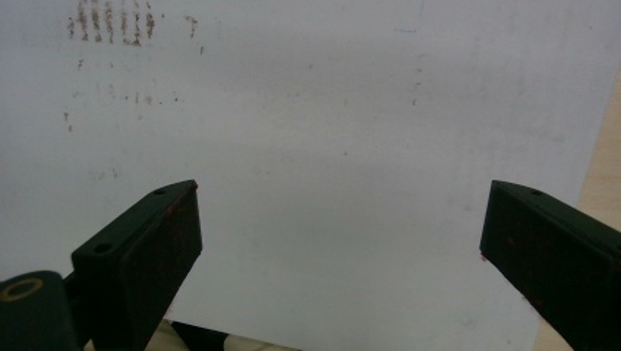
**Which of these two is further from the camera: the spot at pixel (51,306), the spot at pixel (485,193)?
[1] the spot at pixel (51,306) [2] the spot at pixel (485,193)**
2

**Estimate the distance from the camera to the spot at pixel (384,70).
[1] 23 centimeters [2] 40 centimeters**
1

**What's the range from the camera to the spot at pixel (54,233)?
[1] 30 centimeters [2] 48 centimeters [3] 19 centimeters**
1

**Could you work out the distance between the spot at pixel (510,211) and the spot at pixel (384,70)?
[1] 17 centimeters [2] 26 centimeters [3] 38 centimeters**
1

